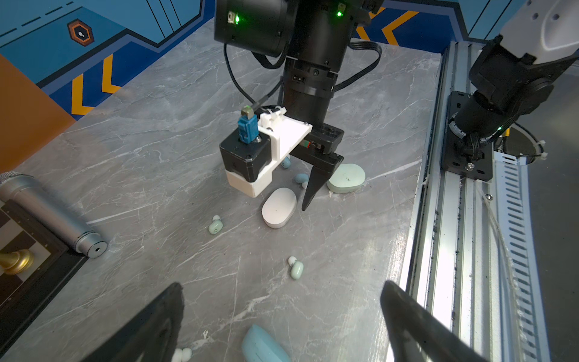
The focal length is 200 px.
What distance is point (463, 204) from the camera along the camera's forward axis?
31.3 cm

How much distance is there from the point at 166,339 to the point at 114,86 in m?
0.664

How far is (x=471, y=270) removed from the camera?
267 mm

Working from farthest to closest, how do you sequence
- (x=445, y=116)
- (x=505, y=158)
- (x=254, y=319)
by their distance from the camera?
(x=445, y=116) > (x=505, y=158) > (x=254, y=319)

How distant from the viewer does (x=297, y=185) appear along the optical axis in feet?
1.128

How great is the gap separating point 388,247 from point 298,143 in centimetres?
20.4

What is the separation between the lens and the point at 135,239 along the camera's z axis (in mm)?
313

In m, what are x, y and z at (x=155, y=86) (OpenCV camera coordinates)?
(-0.320, -0.213, 0.512)

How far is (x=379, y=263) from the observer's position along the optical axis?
0.276m

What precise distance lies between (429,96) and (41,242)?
710 millimetres

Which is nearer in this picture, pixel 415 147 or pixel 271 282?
pixel 271 282

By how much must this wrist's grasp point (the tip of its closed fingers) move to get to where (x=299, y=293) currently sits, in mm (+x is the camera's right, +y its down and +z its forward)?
(23, 90, 169)

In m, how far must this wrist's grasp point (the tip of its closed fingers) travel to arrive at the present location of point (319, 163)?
0.142

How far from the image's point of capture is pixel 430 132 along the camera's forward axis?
1.260ft

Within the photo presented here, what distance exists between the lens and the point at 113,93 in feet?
1.755

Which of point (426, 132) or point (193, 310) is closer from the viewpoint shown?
point (193, 310)

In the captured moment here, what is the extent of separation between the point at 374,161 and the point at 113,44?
664mm

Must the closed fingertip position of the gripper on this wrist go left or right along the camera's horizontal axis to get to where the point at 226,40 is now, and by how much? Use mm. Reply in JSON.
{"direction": "left", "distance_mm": 45}

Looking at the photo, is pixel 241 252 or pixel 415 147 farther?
pixel 415 147

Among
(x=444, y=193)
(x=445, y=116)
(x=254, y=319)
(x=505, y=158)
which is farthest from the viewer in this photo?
(x=445, y=116)

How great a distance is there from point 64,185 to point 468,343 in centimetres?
65.0

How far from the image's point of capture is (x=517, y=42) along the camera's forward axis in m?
0.250

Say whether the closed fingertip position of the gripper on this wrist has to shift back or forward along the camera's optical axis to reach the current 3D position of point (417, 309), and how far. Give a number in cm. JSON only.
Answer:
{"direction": "back", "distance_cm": 2.0}

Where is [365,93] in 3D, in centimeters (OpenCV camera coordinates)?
(18.7, -17.5, 45.1)

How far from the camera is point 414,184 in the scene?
1.090 feet

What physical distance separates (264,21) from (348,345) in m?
0.319

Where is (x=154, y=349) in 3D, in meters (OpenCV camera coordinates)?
(-0.048, 0.060, 0.076)
